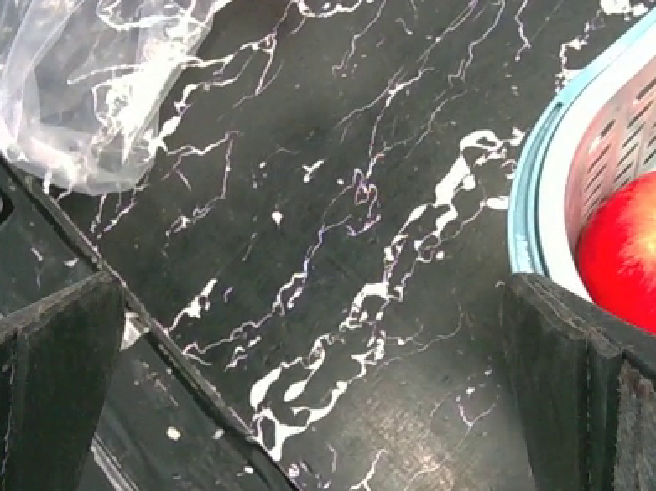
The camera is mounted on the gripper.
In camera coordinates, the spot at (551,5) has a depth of 14.3 inches.
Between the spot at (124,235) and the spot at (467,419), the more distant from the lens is the spot at (124,235).
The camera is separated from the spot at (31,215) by 17.5 inches.
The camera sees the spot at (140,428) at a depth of 15.6 inches.
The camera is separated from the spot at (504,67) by 14.4 inches.
